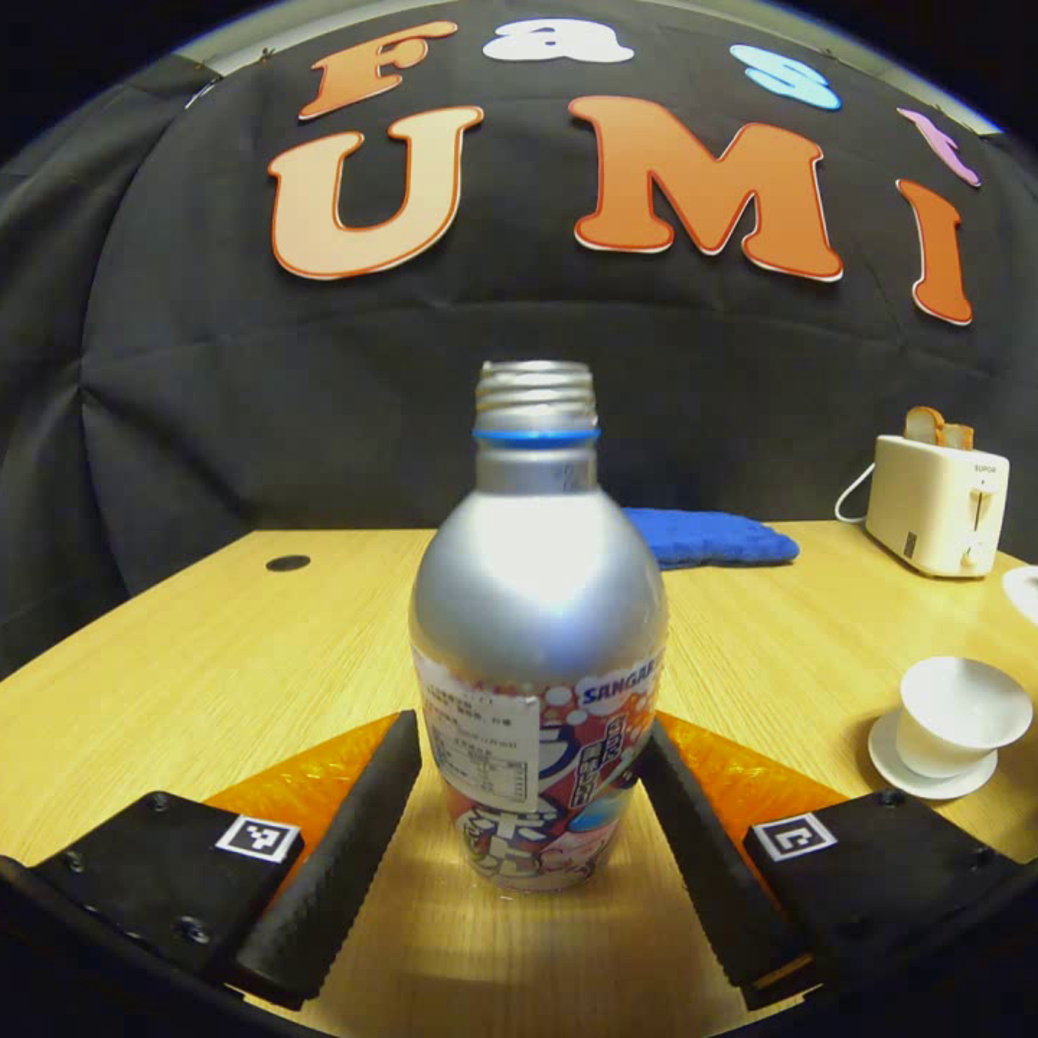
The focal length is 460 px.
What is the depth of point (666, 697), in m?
0.247
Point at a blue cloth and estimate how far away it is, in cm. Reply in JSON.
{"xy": [698, 538], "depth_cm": 44.6}
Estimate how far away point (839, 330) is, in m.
0.474
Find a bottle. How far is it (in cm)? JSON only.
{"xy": [538, 617], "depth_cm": 8.9}
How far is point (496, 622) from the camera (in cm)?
9.0
